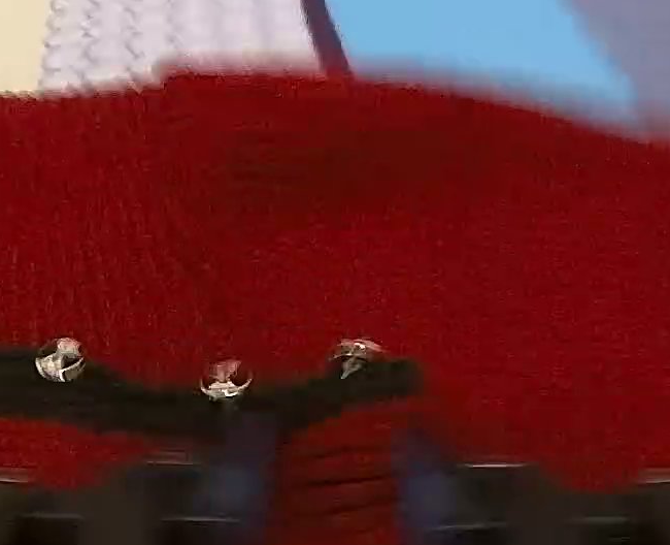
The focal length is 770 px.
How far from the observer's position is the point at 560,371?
0.564 ft

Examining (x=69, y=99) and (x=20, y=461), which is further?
(x=69, y=99)

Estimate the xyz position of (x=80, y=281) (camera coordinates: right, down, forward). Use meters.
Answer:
(-0.065, 0.003, 0.190)

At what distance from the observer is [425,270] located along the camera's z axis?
0.622 ft

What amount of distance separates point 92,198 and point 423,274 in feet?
0.300

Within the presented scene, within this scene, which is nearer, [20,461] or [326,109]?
[20,461]

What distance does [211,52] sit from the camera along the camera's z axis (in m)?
0.280

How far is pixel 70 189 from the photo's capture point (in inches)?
8.12

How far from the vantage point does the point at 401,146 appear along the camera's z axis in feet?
0.672

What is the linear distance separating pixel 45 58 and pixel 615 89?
0.220 metres

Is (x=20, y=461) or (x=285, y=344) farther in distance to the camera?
(x=285, y=344)

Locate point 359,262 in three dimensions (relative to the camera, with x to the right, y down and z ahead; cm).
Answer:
(0.6, -0.2, 19.2)

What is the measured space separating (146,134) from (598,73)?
6.62 inches

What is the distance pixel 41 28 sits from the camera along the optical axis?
0.296 meters

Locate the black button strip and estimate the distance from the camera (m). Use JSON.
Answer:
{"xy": [95, 375], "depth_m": 0.162}

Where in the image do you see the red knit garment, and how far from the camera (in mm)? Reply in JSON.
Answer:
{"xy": [445, 225], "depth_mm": 197}

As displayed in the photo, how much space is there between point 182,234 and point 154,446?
6.4cm

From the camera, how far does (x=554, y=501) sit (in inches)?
3.35

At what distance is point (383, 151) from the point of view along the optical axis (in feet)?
0.670
